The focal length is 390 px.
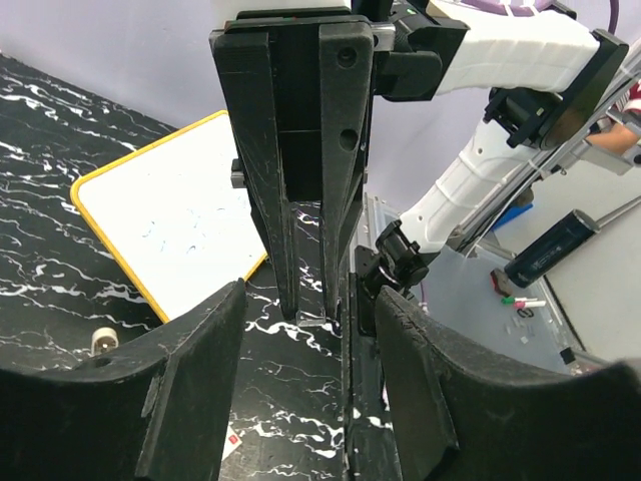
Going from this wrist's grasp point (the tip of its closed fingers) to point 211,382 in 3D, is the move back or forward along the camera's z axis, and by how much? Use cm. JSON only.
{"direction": "back", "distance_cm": 4.7}

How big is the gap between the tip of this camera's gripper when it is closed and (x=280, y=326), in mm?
414

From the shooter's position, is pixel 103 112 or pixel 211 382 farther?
pixel 103 112

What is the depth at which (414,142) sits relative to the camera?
2.655ft

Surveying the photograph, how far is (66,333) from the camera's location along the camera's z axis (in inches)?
16.41

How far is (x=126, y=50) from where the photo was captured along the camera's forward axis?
70.8 centimetres

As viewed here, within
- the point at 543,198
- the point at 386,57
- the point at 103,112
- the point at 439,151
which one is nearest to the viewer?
the point at 386,57

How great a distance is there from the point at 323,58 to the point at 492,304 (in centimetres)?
79.8

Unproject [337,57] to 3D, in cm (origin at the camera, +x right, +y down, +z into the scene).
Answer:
(0.9, -7.3, 15.5)

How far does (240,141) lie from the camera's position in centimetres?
16.8

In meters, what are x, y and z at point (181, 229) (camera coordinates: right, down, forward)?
(-0.157, -0.016, 0.470)

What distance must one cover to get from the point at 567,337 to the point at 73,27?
46.32 inches

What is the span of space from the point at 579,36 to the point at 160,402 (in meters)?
0.446

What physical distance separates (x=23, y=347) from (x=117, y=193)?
0.179 meters

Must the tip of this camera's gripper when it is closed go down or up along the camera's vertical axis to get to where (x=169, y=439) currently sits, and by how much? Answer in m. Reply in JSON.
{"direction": "down", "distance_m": 0.018}

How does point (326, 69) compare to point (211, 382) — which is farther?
point (326, 69)

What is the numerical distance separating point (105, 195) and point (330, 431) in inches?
14.53

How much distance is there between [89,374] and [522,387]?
6.2 centimetres

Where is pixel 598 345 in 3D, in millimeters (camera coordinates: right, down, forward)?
(1557, 557, 2118)

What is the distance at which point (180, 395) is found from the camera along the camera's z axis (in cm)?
7.9

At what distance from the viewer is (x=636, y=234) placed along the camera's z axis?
2.233 meters

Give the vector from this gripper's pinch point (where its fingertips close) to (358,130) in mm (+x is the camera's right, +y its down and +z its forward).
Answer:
(21, -66, 17)

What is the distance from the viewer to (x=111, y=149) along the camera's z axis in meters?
0.636

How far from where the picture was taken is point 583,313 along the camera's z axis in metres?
2.280

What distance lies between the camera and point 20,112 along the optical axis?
23.75 inches

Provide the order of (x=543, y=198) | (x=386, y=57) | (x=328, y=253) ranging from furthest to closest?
(x=543, y=198), (x=386, y=57), (x=328, y=253)

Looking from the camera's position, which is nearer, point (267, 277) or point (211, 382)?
point (211, 382)
